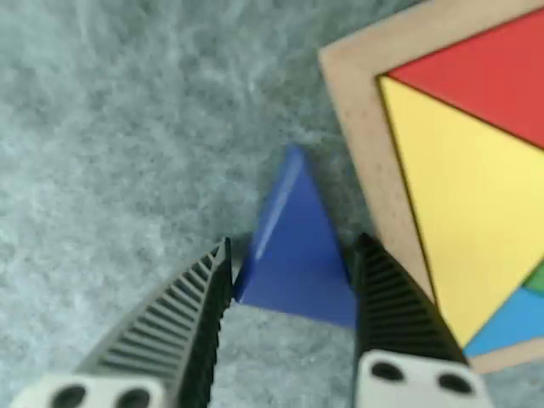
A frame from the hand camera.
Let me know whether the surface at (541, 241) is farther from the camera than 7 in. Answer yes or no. no
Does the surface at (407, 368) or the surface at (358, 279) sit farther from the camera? the surface at (358, 279)
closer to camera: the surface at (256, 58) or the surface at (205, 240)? the surface at (256, 58)
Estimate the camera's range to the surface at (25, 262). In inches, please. 4.6 in
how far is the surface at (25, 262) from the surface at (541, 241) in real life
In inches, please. 6.0 in
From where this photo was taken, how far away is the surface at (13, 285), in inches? 4.8 in
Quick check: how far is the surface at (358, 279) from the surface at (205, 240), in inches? 1.8 in
